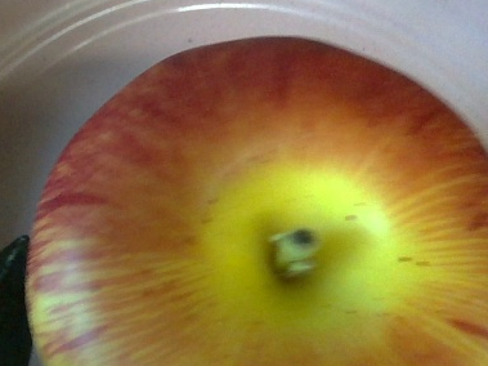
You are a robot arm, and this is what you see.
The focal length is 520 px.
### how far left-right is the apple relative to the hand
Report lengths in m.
right by 0.003 m

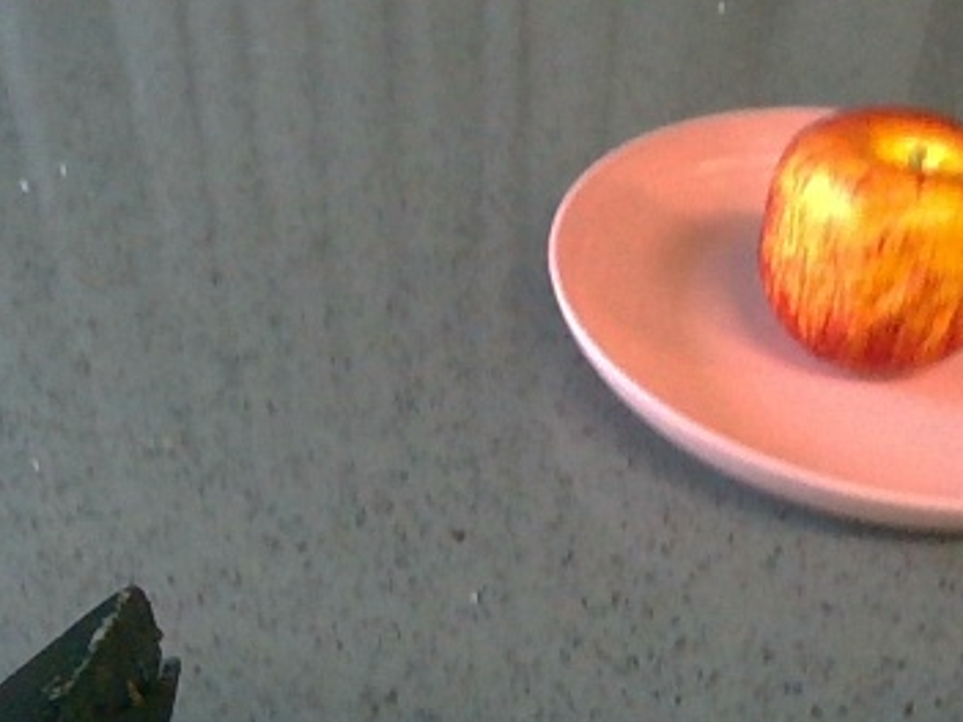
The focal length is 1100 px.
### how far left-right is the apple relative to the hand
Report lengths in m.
right by 0.092 m

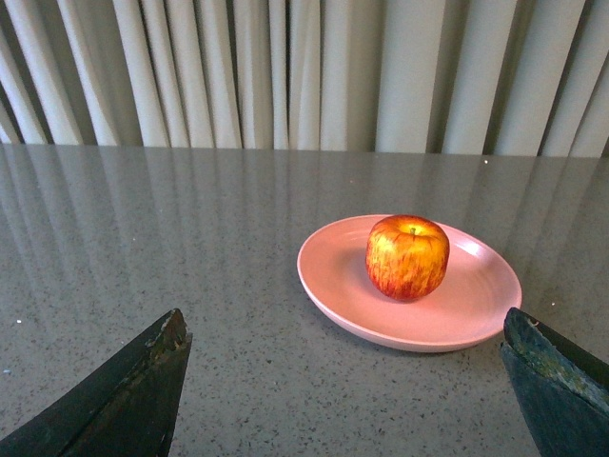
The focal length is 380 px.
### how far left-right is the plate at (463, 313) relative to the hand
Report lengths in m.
right by 0.127 m

